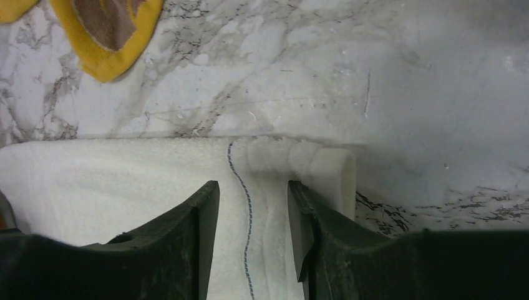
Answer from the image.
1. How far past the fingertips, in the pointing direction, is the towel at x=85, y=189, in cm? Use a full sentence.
The remaining forward travel before the fingers are even with the towel at x=85, y=189 is 8.3 centimetres.
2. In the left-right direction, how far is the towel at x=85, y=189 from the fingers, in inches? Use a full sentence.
The arm's lateral step to align the jaws with the towel at x=85, y=189 is 7.8 inches left.
